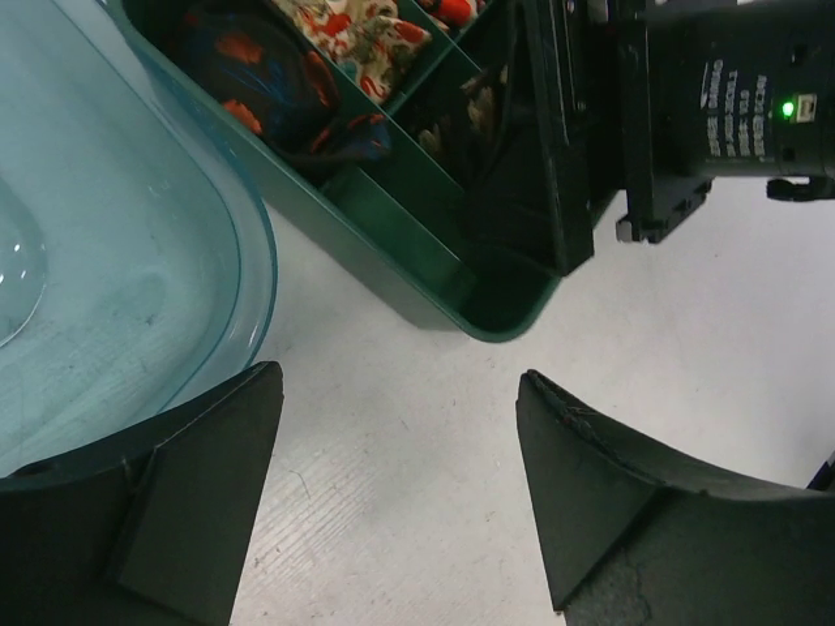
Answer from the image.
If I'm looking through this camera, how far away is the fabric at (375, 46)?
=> About 259mm.
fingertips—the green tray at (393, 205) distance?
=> About 173mm.
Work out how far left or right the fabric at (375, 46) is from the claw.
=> Left 18mm.
